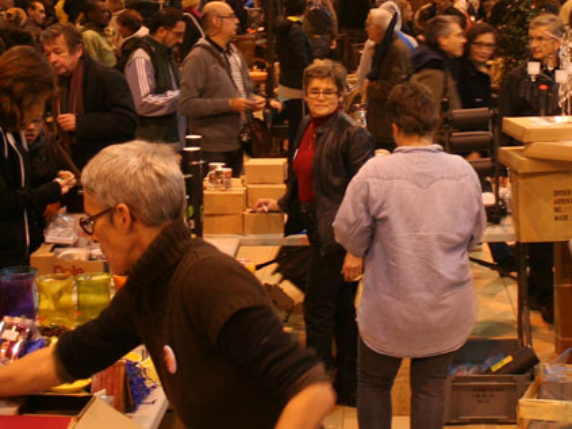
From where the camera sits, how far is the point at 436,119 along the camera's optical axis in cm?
414

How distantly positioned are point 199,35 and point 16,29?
1.49 m

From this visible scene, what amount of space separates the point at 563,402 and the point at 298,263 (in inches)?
55.3

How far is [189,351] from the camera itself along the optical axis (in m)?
2.20

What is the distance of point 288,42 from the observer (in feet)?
28.1

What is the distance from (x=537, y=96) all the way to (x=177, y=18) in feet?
6.58

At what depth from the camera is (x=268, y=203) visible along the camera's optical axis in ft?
18.2

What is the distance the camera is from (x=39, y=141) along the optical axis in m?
4.90

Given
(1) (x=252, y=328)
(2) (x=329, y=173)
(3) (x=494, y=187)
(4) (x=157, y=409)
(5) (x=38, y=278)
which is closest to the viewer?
(1) (x=252, y=328)

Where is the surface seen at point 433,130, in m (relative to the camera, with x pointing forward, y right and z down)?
(4.16, 0.46, -0.26)

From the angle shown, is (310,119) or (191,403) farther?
(310,119)

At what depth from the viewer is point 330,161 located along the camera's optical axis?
4806mm

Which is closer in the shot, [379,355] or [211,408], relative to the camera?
[211,408]

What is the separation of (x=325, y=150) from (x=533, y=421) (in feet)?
4.11

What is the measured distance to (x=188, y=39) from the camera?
9.46 meters

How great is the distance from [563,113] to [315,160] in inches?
85.8

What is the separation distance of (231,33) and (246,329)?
4780mm

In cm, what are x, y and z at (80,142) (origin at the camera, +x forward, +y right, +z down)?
(579, -87, -31)

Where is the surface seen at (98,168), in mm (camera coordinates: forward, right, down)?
(2262, -311, -77)

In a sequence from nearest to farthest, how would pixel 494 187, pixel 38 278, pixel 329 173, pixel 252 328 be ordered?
1. pixel 252 328
2. pixel 38 278
3. pixel 329 173
4. pixel 494 187

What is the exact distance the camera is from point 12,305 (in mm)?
4009

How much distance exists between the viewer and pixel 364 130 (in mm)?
4798

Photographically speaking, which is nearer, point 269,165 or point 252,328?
point 252,328
